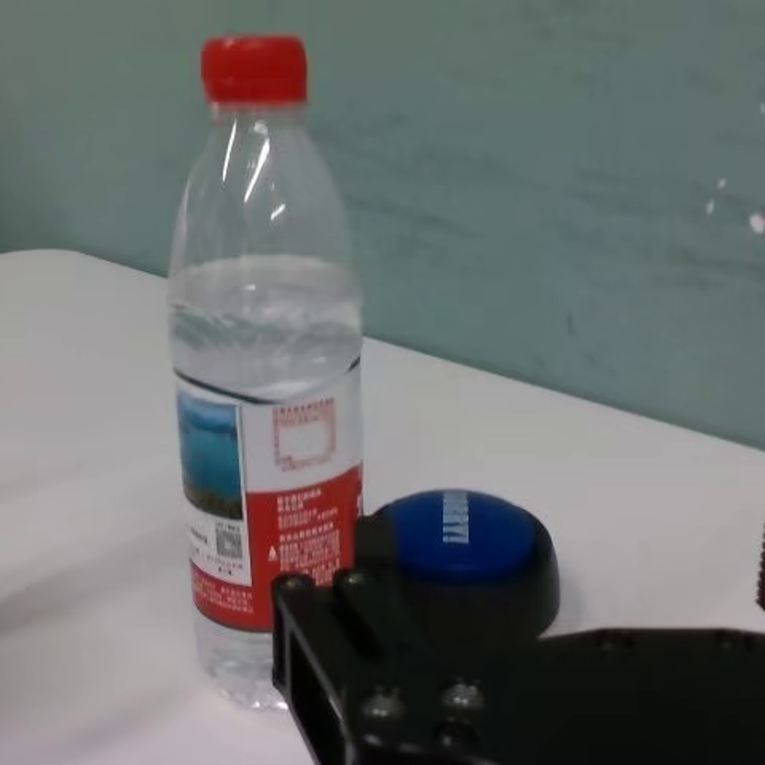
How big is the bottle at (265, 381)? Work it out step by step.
Physical span ≈ 22.3 cm
Edge pixels: (265, 37), (265, 706)
Span in the image = 706 - 37 = 669 px
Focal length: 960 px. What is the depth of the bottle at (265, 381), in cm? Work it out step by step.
Distance from the camera = focal length · physical span / span in the image = 960 · 22.3 / 669 = 32.0 cm
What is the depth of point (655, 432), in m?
0.566
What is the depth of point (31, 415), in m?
0.604
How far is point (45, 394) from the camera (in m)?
0.635
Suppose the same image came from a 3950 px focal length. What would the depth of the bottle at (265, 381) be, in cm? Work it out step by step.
Distance from the camera = focal length · physical span / span in the image = 3950 · 22.3 / 669 = 131.7 cm
